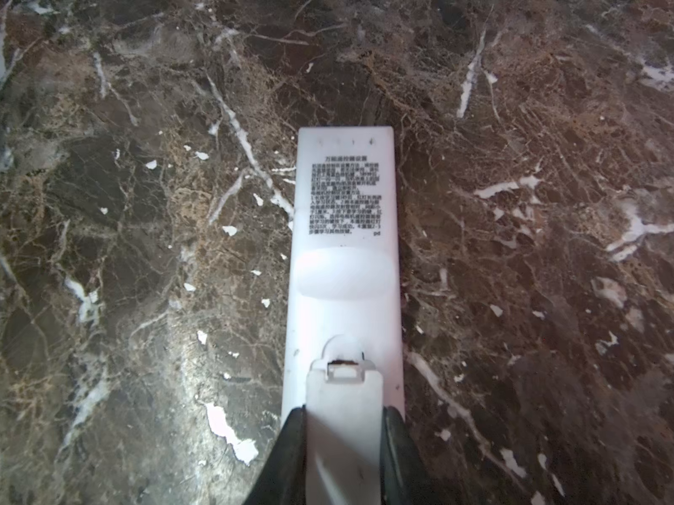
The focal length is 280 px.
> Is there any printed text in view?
Yes, there is.
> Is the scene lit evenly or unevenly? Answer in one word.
Unevenly
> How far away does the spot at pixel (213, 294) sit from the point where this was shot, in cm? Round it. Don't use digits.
fifteen centimetres
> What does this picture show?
A white remote control lies face down on a dark brown marble-patterned surface, with its battery cover partly slid off between the gripper's dark fingers.
